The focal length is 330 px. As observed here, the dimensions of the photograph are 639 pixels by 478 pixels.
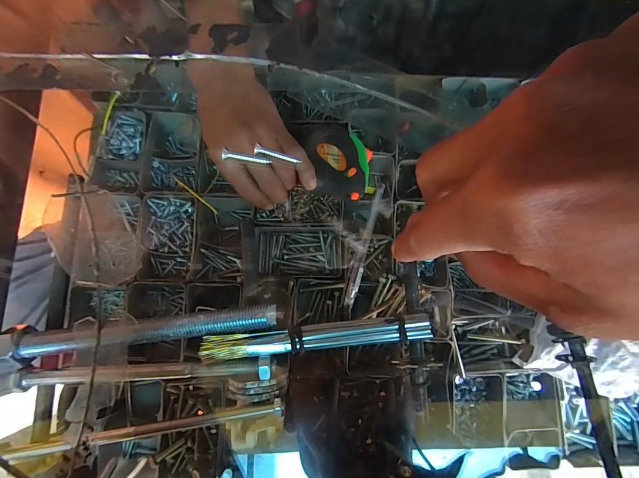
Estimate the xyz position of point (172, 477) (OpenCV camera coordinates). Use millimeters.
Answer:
(-144, 234, 325)

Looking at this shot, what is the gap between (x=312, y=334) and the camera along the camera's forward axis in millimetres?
216

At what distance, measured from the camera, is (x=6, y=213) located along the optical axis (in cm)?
24.2

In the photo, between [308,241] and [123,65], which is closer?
[123,65]

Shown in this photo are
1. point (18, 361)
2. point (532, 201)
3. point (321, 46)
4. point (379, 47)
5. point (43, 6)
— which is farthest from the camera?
point (379, 47)

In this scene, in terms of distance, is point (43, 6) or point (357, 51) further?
point (357, 51)

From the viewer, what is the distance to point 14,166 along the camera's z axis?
0.25 meters

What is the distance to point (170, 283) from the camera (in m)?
0.37

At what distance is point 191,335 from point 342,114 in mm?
309

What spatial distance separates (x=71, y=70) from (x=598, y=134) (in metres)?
0.29

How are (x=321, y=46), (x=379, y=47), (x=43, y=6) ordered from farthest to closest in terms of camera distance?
(x=379, y=47), (x=321, y=46), (x=43, y=6)

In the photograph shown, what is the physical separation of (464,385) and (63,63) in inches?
17.95

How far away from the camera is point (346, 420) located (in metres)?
0.35

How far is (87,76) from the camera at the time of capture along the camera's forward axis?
0.733 feet

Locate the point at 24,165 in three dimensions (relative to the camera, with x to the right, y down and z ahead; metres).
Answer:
(-0.225, -0.057, 0.255)

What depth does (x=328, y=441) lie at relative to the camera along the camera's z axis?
35.0cm

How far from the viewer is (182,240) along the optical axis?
1.210 feet

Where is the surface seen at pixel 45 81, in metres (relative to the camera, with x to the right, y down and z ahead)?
(-0.182, -0.105, 0.221)

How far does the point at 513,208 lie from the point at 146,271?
376mm

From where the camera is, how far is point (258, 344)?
21.4 centimetres

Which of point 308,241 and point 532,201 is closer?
point 532,201

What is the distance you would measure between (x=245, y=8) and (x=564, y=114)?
136.5 centimetres

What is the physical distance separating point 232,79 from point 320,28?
90.8cm
